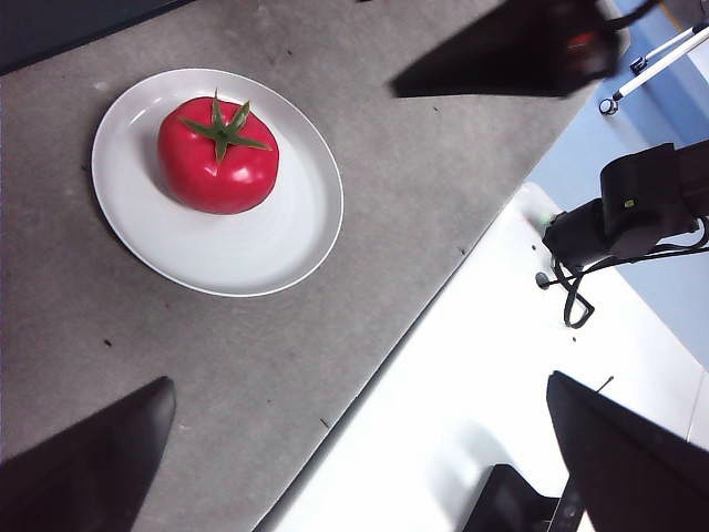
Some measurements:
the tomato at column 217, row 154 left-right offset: Left by 0.097 meters
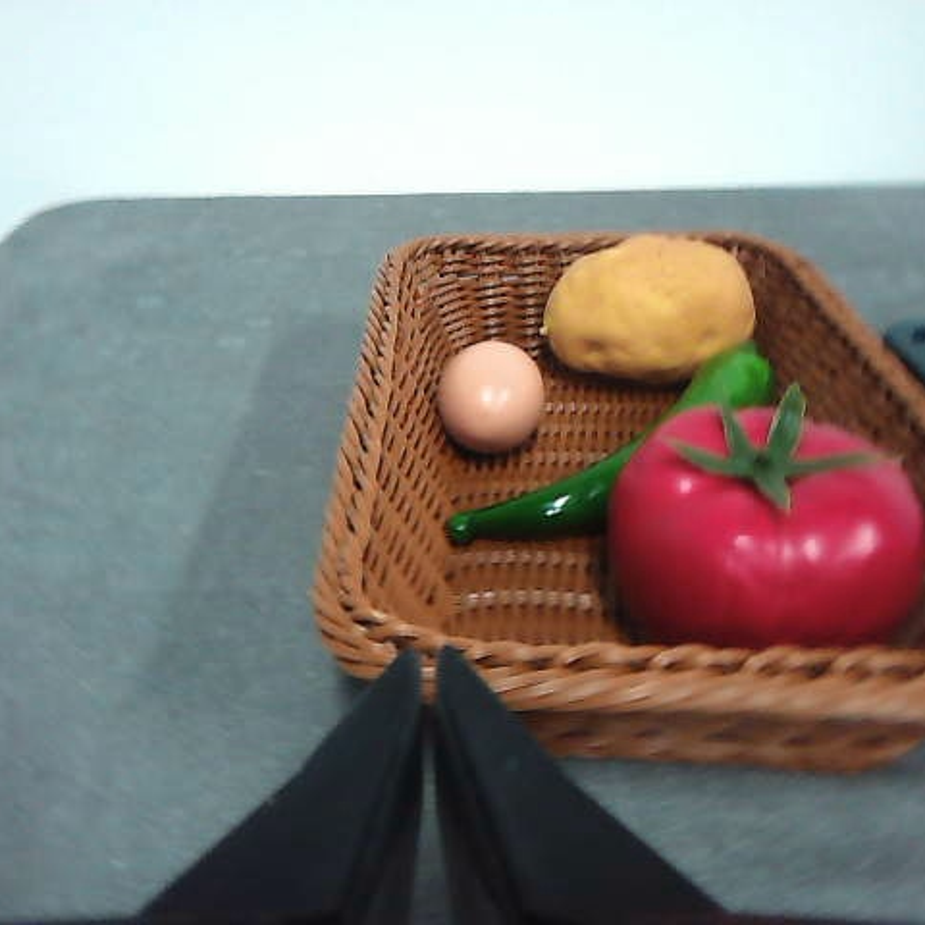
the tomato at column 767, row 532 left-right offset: Right by 0.085 meters
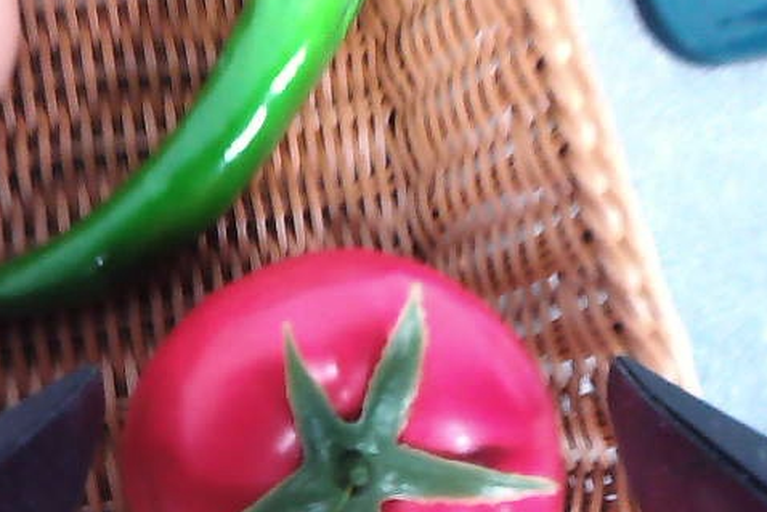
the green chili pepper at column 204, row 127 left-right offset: Left by 0.038 meters
